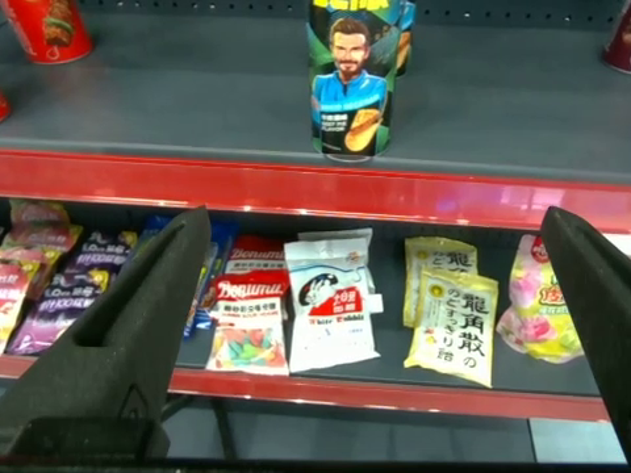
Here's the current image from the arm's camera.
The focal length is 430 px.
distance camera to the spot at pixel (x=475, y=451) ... 93.5 cm
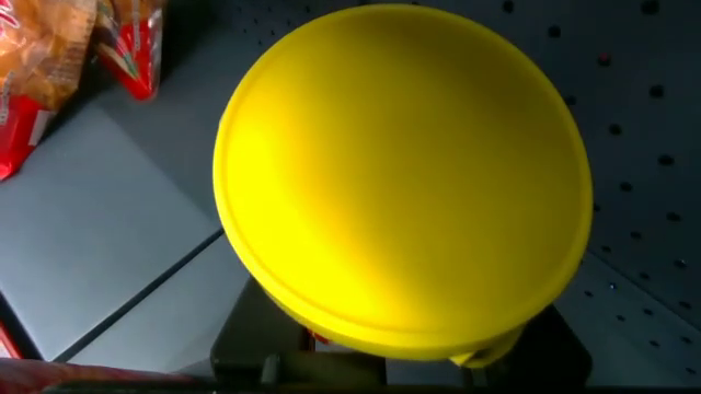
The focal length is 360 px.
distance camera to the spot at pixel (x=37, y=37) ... 26.8 cm
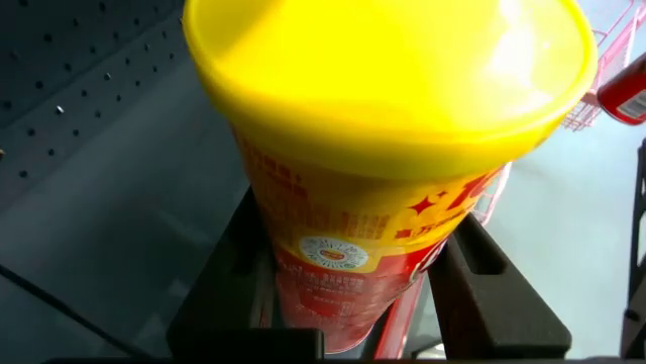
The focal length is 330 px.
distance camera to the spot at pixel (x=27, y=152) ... 25.6 cm
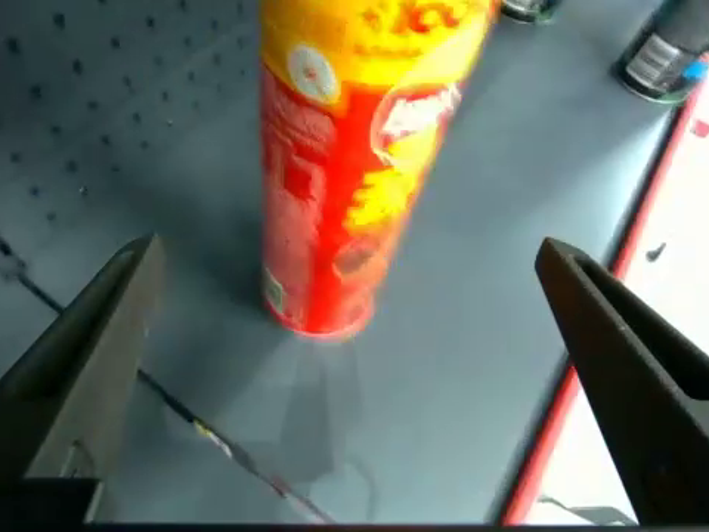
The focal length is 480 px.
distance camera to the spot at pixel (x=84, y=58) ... 24.5 cm
